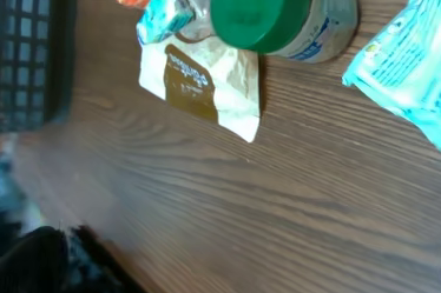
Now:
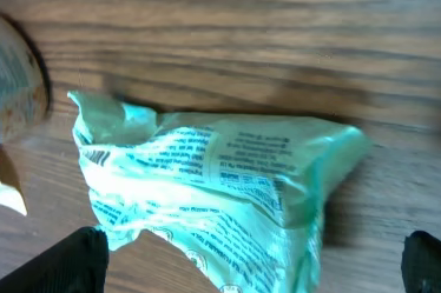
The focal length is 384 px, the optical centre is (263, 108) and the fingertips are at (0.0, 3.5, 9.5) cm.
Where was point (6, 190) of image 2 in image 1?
[252, 114]
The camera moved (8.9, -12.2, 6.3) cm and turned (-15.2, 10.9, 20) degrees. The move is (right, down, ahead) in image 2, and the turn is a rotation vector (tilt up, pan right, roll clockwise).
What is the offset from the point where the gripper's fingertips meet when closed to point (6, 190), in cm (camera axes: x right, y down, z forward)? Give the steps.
In image 1: (252, 114)
Lens distortion: small
Corrected for the turn = (252, 114) rotated by (15.2, -10.9, -20) degrees = (162, 28)
Disparity in y = 28 - 190 = -162 px
Pixels from centre = 28 - 108 = -80 px
Depth = (focal length · move down - pixels from centre · move ahead) / disparity = (384 · (-12.2) - (-80) · 6.3) / (-162) = (-4684.8 - (-504)) / (-162) = -4180.8 / (-162) = 25.8 cm
Right of the camera ≈ -17.5 cm
Down from the camera ≈ 5.5 cm
Offset = (right, down, depth) - fingertips = (-17.5, 5.5, 25.8) - (0.0, 3.5, 9.5) = (-17.5, 2.0, 16.3) cm
Would closing now pinch that exact spot? no
